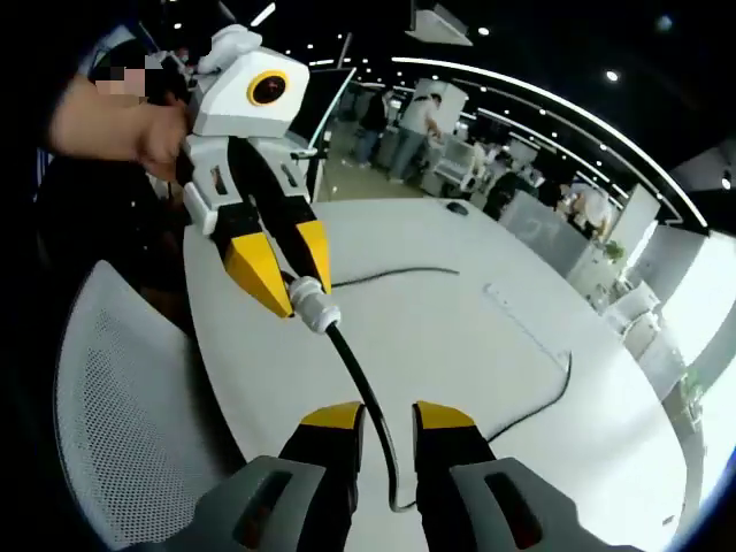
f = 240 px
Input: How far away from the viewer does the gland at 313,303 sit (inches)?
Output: 4.8
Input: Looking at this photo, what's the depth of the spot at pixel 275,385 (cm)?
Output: 25.8
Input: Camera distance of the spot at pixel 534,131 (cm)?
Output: 383.9
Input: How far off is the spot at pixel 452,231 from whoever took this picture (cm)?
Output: 76.7
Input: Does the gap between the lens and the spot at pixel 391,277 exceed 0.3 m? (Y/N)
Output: Y.
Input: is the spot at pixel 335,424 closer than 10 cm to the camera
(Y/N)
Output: Y.
